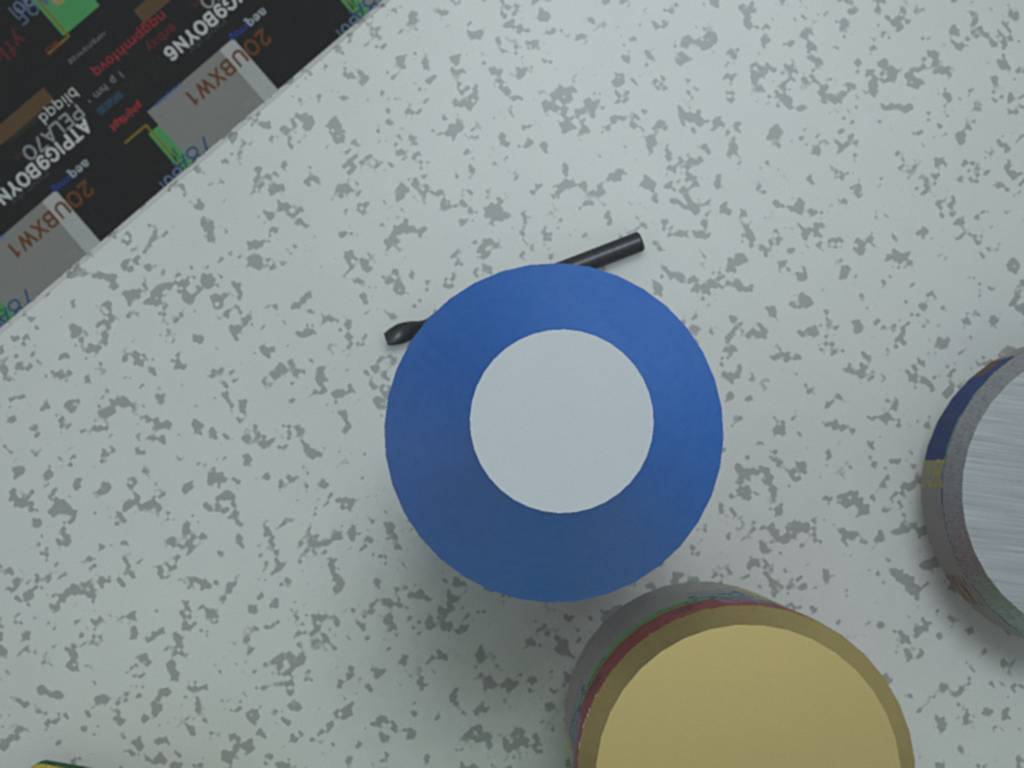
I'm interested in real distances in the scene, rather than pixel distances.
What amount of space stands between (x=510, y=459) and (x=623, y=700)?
0.12 metres

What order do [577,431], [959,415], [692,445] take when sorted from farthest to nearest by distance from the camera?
1. [959,415]
2. [692,445]
3. [577,431]

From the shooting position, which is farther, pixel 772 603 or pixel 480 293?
pixel 772 603

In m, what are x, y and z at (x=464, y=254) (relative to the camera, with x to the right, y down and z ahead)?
(-0.013, -0.036, 0.527)

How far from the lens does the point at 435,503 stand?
0.36 metres

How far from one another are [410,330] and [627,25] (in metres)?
0.10

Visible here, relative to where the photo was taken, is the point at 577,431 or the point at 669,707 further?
the point at 669,707

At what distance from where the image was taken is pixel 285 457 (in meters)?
0.52

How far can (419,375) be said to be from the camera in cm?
36.4

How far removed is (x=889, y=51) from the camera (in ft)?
1.74

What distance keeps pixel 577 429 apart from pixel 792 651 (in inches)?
4.88

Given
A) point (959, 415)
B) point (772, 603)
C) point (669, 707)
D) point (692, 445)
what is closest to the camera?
point (692, 445)

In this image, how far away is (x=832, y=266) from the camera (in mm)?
526

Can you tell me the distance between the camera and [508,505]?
0.34m

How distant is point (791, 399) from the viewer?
0.52m

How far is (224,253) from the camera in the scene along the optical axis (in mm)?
527

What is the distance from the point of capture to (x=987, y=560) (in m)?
0.49

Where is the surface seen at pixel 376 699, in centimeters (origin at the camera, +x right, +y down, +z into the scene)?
(-3.7, 8.7, 52.0)

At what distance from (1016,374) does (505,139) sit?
153 mm

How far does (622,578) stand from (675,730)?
0.06 meters

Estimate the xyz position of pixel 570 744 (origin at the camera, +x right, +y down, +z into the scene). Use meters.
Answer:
(0.014, 0.088, 0.462)

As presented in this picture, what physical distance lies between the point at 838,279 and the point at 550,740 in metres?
0.15
